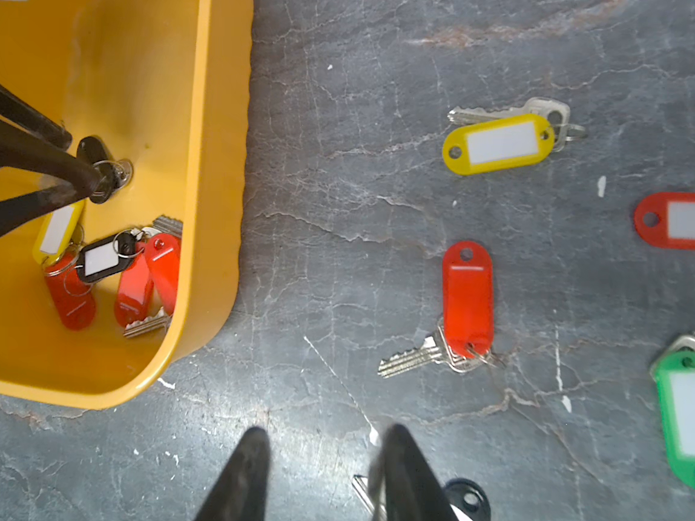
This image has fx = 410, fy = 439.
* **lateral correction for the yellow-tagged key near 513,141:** 3 inches to the right
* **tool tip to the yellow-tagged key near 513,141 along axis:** 5 inches
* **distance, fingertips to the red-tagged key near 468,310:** 4 inches
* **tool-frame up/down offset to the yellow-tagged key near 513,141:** 1 inch up
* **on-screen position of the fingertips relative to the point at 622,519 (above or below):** above
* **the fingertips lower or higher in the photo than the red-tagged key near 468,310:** lower
